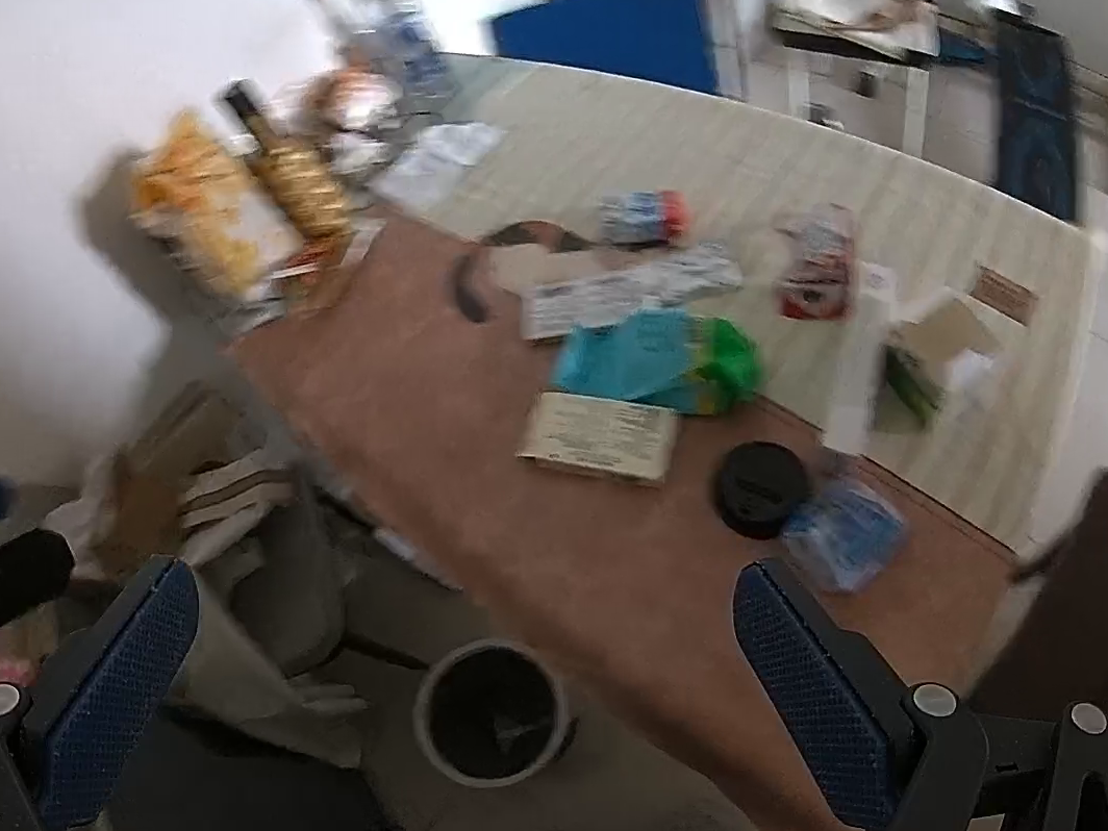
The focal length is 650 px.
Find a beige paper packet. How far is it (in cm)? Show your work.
Pixel: (601, 442)
Opposite edges: (526, 425), (672, 449)
Size in the image = √((672 − 526)² + (449 − 425)²) = 148 px
Real size ≈ 14.3 cm
Distance from the camera = focal length × real size / size in the image = 650 × 14.3 / 148 = 62.8 cm
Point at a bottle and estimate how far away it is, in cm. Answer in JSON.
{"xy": [303, 185], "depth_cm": 85.6}
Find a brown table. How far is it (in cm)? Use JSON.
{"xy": [408, 400], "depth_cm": 70.2}
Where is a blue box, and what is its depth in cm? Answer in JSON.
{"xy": [606, 25], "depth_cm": 114.5}
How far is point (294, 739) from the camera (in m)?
1.01
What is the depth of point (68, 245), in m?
0.86
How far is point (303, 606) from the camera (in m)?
0.95
